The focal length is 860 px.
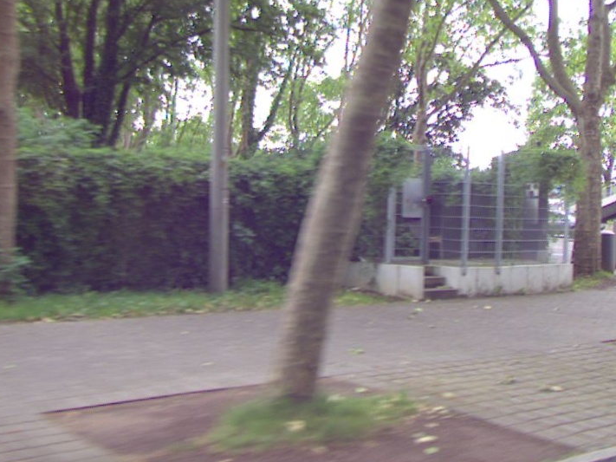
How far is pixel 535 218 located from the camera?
1658cm

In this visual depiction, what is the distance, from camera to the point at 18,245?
13.0 meters

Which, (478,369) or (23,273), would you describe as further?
(23,273)

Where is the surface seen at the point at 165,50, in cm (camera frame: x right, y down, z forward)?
(-384, -467, 2310)

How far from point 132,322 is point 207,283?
358 cm

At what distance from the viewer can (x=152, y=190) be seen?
13814 millimetres

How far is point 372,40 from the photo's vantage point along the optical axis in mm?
5620

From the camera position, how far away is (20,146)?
12.7 meters

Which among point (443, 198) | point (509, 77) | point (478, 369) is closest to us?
point (478, 369)

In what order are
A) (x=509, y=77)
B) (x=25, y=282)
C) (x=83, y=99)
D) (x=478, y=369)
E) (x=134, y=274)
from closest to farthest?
(x=478, y=369), (x=25, y=282), (x=134, y=274), (x=83, y=99), (x=509, y=77)

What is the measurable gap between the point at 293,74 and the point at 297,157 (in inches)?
1373

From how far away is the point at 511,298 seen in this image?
594 inches

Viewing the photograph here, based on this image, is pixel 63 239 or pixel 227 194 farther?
pixel 227 194

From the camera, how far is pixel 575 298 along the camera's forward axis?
50.4ft

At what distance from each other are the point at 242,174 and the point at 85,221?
3.04 meters

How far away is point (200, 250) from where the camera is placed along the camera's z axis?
14.6 metres

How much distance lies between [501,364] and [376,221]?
6980 mm

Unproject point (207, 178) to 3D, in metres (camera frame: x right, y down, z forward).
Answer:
(-1.70, -0.85, 14.44)

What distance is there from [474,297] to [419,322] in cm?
347

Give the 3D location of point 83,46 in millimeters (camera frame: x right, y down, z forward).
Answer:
(-6246, -4937, 23773)

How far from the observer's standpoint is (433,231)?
1734 cm

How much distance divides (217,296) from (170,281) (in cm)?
135

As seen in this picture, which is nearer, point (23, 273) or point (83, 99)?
point (23, 273)
